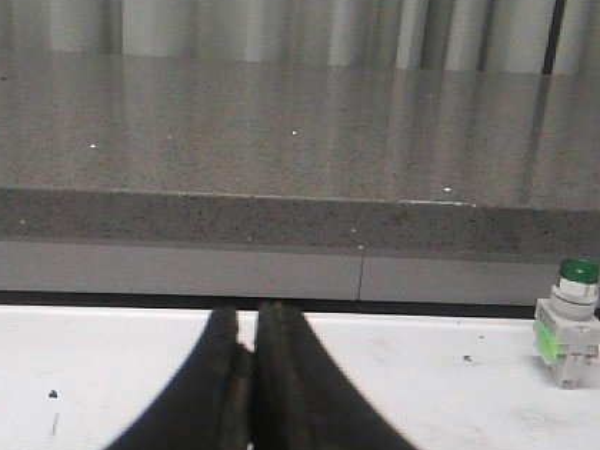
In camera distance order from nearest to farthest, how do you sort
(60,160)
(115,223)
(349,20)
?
(115,223) < (60,160) < (349,20)

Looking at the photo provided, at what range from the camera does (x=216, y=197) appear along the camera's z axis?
0.508m

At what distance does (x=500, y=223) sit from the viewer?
0.530m

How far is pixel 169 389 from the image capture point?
93mm

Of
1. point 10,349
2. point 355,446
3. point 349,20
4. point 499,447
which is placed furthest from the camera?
point 349,20

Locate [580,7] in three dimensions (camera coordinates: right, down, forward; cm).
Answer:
(43.5, -33.8, 111.2)

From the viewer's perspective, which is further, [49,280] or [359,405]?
[49,280]

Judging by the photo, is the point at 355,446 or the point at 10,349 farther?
the point at 10,349

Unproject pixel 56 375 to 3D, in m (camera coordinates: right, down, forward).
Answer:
(-0.157, 0.097, 0.450)

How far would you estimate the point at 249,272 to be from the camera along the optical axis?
54.3 cm

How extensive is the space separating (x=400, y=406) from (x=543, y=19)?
2.801 feet

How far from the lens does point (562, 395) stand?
476 mm

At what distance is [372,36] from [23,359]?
824 millimetres

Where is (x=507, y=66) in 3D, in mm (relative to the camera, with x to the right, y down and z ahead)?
(335, -257, 1149)

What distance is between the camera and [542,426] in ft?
1.455

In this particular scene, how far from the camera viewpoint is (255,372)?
11.3 cm

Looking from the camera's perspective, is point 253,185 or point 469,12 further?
point 469,12

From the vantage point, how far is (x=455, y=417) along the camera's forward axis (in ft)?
1.459

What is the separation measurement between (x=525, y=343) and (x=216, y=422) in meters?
0.487

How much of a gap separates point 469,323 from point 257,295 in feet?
0.540

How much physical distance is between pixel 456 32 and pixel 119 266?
77.8 centimetres

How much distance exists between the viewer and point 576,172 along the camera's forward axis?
0.619 metres
